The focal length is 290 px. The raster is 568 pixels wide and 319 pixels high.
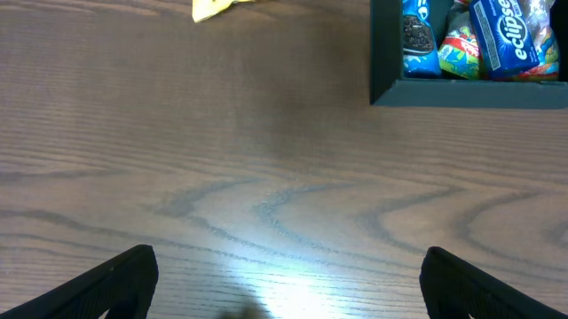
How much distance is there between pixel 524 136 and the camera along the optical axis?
1.010 feet

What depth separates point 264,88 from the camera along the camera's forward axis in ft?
1.041

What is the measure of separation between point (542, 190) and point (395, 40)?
0.233m

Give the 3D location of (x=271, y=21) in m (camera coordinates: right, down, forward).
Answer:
(-0.017, -0.156, 0.324)

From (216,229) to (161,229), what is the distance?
5.9cm

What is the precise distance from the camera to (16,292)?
305 mm

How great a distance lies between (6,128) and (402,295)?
469 millimetres

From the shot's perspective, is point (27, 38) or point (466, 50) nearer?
point (466, 50)

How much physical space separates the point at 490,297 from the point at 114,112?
0.357 metres

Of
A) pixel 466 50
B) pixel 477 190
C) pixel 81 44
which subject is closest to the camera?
pixel 466 50

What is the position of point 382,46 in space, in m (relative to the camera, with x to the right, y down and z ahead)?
(0.093, -0.111, 0.279)

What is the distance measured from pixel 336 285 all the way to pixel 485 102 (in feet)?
0.797

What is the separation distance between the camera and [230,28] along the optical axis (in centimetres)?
32.4

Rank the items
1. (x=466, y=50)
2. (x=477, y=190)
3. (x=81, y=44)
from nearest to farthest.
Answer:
(x=466, y=50) < (x=477, y=190) < (x=81, y=44)

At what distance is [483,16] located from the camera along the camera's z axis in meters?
0.264

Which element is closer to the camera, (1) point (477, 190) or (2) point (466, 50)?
(2) point (466, 50)

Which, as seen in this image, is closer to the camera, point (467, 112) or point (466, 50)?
point (466, 50)

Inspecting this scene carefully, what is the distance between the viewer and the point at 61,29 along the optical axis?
1.074 feet

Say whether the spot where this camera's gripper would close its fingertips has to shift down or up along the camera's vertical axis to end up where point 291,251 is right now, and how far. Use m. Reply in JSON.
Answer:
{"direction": "down", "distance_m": 0.062}

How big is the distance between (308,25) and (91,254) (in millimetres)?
345

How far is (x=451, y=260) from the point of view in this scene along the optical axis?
80mm

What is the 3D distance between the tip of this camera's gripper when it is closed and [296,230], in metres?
0.214

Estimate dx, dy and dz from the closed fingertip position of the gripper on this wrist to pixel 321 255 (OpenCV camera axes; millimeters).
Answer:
(38, 67, 207)

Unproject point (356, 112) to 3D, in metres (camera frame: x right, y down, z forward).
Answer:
(0.076, -0.051, 0.313)

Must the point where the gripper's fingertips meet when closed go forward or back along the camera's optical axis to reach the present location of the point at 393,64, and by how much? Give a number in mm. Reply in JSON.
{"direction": "forward", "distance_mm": 151}

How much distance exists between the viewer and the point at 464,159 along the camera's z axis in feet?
1.007

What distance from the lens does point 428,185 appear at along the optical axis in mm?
306
